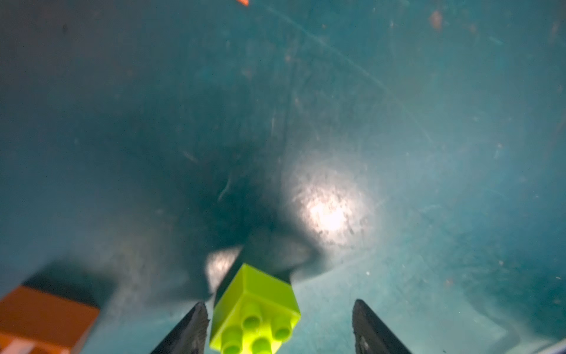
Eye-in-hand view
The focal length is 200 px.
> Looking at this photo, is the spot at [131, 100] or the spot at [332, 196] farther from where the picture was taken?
the spot at [332, 196]
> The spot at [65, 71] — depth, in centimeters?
~6.6 cm
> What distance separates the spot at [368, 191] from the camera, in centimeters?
~10.2 cm
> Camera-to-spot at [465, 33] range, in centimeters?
~8.7 cm
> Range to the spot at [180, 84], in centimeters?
~7.3 cm
